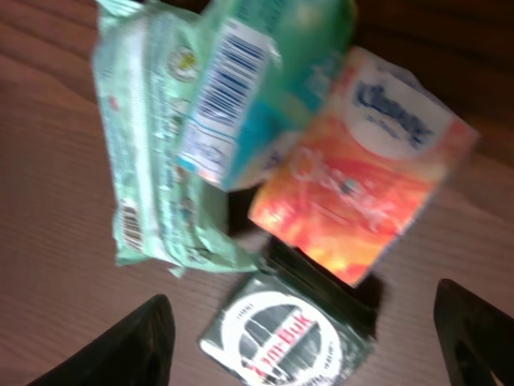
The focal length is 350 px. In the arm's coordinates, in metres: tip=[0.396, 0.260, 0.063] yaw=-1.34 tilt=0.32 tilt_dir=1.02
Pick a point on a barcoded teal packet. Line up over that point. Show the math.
Barcoded teal packet: pixel (232, 98)
Where the gripper would land: (319, 260)
Gap right in the picture ≈ -0.022 m
Gap up in the picture ≈ 0.059 m
Picture right, in the arm's axes = (cos(yaw), sin(yaw)) = (cos(-1.34), sin(-1.34)) = (0.229, -0.973)
Picture up, in the arm's axes = (-sin(yaw), cos(yaw)) = (0.973, 0.229)
Move = gap right · picture right + gap up · picture up = -0.022 · (0.229, -0.973) + 0.059 · (0.973, 0.229) = (0.052, 0.035) m
New position = tip + move = (0.396, 0.260) + (0.052, 0.035) = (0.448, 0.295) m
Distance to move = √(0.052² + 0.035²) = 0.063 m
Already lined up (within 0.02 m)? 0.063 ≥ 0.02, so no
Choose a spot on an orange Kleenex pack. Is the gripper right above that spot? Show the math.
Orange Kleenex pack: pixel (362, 182)
Where the gripper would land: (319, 260)
Gap right in the picture ≈ 0.016 m
Gap up in the picture ≈ 0.031 m
Picture right, in the arm's axes = (cos(yaw), sin(yaw)) = (cos(-1.34), sin(-1.34)) = (0.229, -0.973)
Picture up, in the arm's axes = (-sin(yaw), cos(yaw)) = (0.973, 0.229)
Move = gap right · picture right + gap up · picture up = 0.016 · (0.229, -0.973) + 0.031 · (0.973, 0.229) = (0.034, -0.008) m
New position = tip + move = (0.396, 0.260) + (0.034, -0.008) = (0.430, 0.252) m
Distance to move = √(0.034² + (-0.008)²) = 0.035 m
Lined up (within 0.02 m)? 0.035 ≥ 0.02, so no
